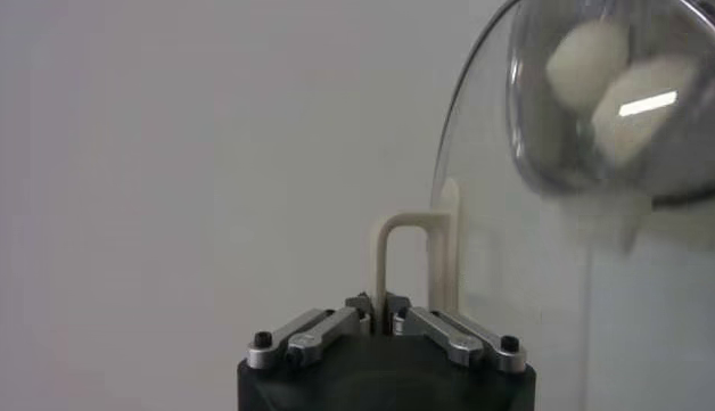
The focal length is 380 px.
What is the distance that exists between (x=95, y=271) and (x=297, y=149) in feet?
1.332

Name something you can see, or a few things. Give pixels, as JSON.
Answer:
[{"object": "steamer", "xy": [616, 156]}, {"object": "cover", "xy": [531, 281]}]

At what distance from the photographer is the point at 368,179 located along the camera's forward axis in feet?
2.001

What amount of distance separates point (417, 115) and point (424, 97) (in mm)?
32

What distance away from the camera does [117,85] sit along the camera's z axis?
2.093ft

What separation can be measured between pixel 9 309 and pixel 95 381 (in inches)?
7.75

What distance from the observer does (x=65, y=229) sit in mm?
643

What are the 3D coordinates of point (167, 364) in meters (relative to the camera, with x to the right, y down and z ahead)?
(-0.317, 0.266, 0.623)

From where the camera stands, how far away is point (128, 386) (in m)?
0.627

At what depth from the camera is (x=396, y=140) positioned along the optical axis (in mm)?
609

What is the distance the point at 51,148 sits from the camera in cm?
64.7

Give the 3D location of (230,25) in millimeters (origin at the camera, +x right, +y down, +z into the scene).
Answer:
(-212, -300, 625)

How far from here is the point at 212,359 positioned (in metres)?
0.618

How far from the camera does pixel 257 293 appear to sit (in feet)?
2.022

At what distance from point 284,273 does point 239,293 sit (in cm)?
8.2
